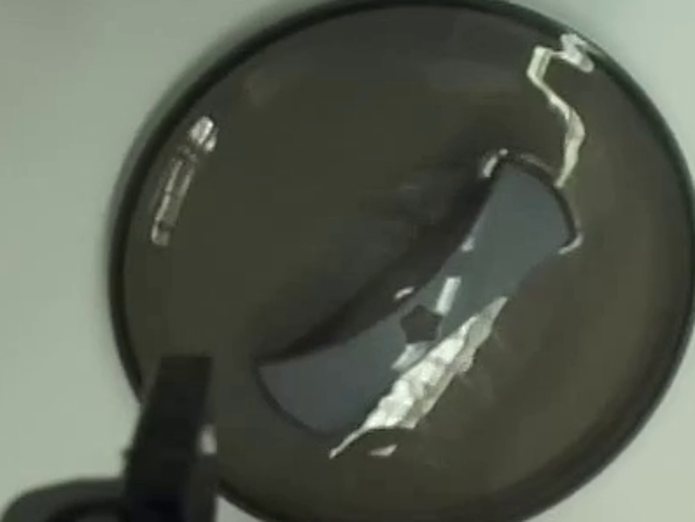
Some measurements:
(1) Can you tell how far the lid near (303, 179) is from the camera?
(A) 105 centimetres
(B) 50 centimetres
(C) 24 centimetres
Solution: (C) 24 centimetres
(2) Can you tell how far point (382, 272) is from the camera?
(A) 25 centimetres
(B) 43 centimetres
Solution: (A) 25 centimetres
(3) Can you tell how far point (662, 377) is from the camera?
(A) 26 centimetres
(B) 16 centimetres
Solution: (A) 26 centimetres
(4) Can you tell how far point (273, 433) is from the camera?
(A) 26 centimetres
(B) 47 centimetres
Solution: (A) 26 centimetres
(5) Can you tell how far point (76, 30) is from the camera?
(A) 41 centimetres
(B) 23 centimetres
(C) 13 centimetres
Solution: (B) 23 centimetres
(6) Can you tell how far point (468, 473) is from the camera?
(A) 10 centimetres
(B) 26 centimetres
(C) 43 centimetres
(D) 16 centimetres
Solution: (B) 26 centimetres
(7) Camera distance of point (280, 444)?
(A) 26 centimetres
(B) 37 centimetres
(C) 18 centimetres
Solution: (A) 26 centimetres
(8) Is point (452, 63) less than 48 centimetres away from where the picture was taken?
(A) Yes
(B) No
Solution: (A) Yes
